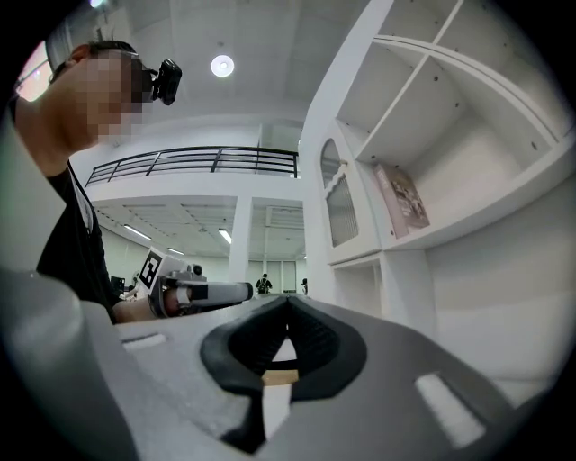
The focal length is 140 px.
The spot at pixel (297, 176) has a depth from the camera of two hundred forty-seven centimetres.
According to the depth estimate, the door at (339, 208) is fifty-three centimetres from the camera.
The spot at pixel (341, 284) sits fifty-three centimetres from the camera.
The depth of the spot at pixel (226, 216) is three hundred centimetres.
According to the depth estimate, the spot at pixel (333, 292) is fifty-three centimetres from the camera.
